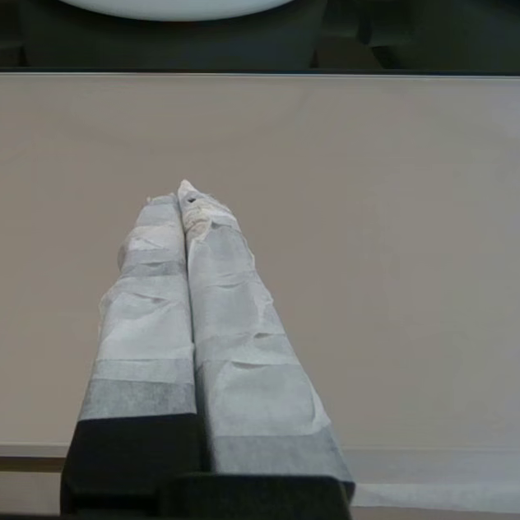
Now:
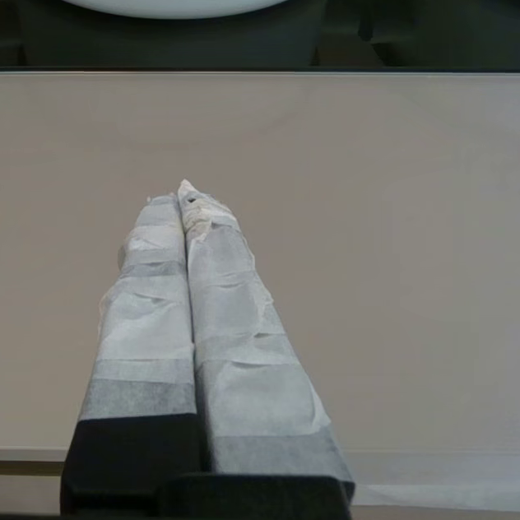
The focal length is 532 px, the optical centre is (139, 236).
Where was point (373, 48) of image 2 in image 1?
[372, 51]
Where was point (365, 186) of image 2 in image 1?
[364, 187]
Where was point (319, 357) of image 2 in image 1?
[318, 356]
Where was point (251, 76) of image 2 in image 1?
[251, 78]
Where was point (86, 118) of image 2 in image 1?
[87, 118]
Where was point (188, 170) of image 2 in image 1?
[186, 171]
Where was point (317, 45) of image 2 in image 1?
[316, 48]
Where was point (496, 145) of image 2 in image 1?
[494, 147]
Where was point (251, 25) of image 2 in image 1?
[251, 28]
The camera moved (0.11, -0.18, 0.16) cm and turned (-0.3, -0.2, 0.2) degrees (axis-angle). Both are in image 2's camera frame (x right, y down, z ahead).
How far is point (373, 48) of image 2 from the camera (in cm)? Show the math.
Match in image 1: (372, 51)
Lens distortion: small
With the camera's turn undone = (372, 51) rotated by (0.3, 0.2, -0.2) degrees = (374, 47)
Parallax in x = 374 - 373 = 1 px, too small to triangulate
Estimated depth ≈ 38.5 cm
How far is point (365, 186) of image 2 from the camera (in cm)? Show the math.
Match in image 1: (364, 187)
Lens distortion: small
With the camera's turn undone = (364, 187) rotated by (0.3, 0.2, -0.2) degrees = (366, 183)
Parallax in y = 183 - 186 = -3 px, too small to triangulate
Estimated depth ≈ 30.6 cm
